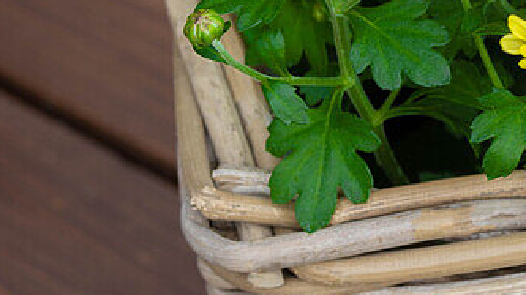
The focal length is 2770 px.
The real-world width of the green leaf at pixel 316,156 is close to 1.1in.
